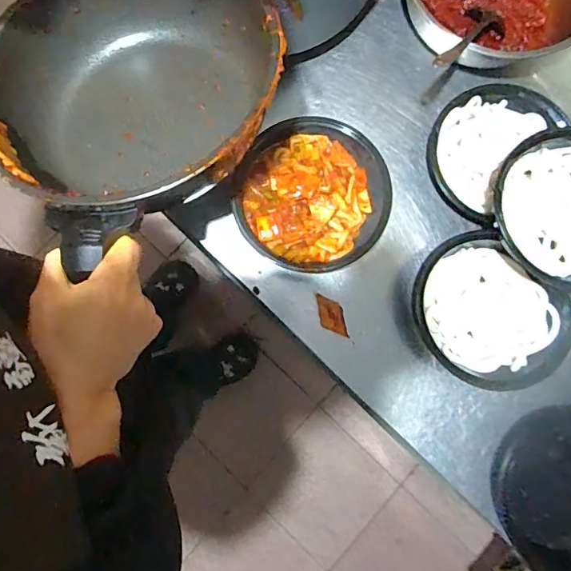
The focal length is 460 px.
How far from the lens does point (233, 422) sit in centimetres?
146.9

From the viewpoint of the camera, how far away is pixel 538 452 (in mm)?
602

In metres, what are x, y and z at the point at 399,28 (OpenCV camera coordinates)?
(0.155, -0.350, 0.602)

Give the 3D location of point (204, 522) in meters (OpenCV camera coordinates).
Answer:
(-0.247, 0.690, 1.477)

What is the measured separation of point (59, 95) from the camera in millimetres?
479

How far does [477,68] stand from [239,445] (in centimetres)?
122.8

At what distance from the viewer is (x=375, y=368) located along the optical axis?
58.4cm

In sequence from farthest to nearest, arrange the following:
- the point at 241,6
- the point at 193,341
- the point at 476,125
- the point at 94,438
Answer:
1. the point at 193,341
2. the point at 476,125
3. the point at 241,6
4. the point at 94,438

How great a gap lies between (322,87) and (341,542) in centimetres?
133.9

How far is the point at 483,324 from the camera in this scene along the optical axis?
1.895 feet

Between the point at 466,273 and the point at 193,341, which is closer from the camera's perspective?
the point at 466,273

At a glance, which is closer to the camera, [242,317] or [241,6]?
[241,6]

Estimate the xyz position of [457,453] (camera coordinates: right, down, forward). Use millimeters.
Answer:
(197, 189, 590)

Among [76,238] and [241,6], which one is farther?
[241,6]

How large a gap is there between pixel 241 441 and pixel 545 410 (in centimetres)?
103.0

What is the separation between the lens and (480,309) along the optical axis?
577 millimetres

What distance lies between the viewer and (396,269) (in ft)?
1.958

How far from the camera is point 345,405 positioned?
1.448 m

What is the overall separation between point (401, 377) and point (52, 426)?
0.426 meters

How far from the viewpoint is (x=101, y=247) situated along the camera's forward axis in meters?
0.323

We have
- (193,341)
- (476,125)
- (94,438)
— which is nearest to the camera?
(94,438)

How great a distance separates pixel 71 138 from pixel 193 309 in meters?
0.926

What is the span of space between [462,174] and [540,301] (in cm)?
17.1
